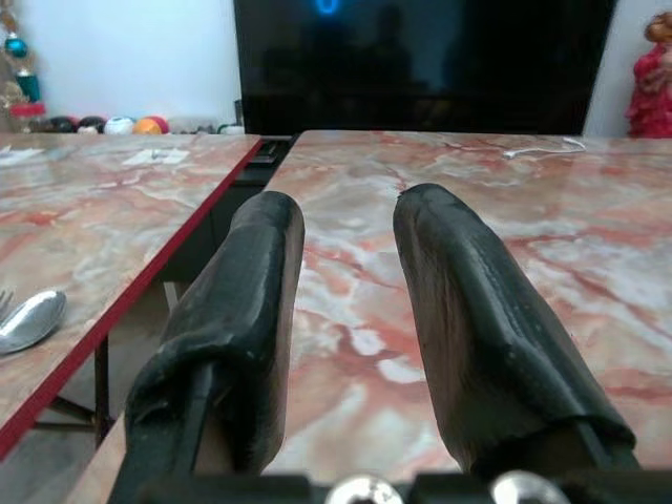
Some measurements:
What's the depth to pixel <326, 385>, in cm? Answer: Roughly 26.7 cm
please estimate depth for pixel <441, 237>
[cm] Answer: Roughly 7.6 cm
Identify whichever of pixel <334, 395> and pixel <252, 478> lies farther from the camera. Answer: Pixel <334, 395>
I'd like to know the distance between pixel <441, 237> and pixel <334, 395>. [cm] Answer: Roughly 20.7 cm
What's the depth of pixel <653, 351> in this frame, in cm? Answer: Roughly 29.5 cm
